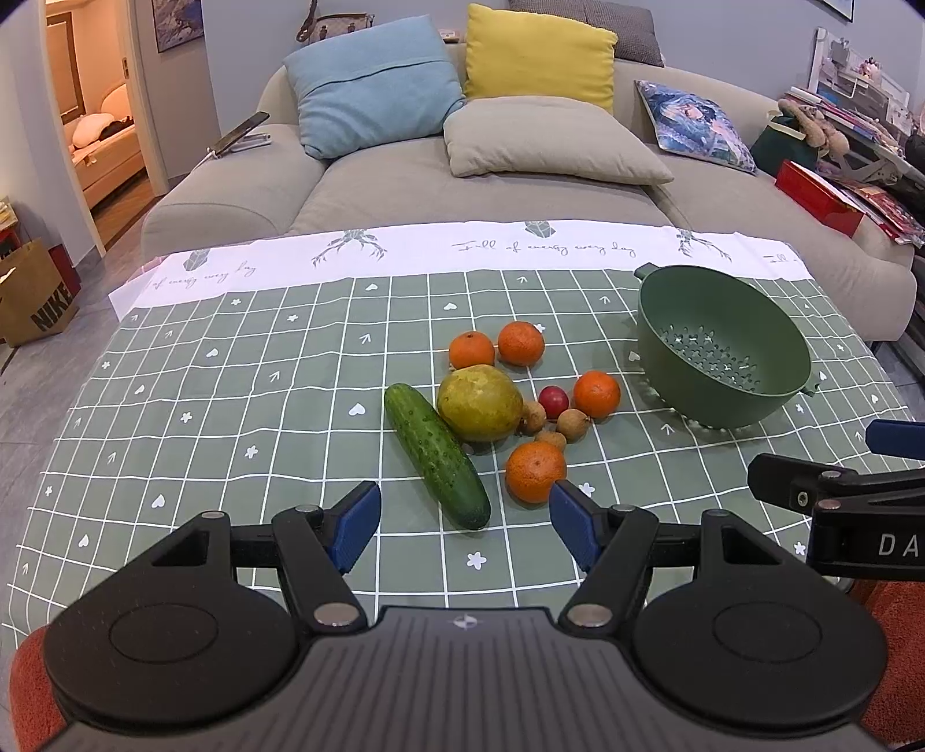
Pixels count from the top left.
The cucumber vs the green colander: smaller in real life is the cucumber.
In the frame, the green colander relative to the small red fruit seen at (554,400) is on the right.
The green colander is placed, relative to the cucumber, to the right in this shot.
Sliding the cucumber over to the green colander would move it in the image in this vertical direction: up.
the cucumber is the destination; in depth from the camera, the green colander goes closer
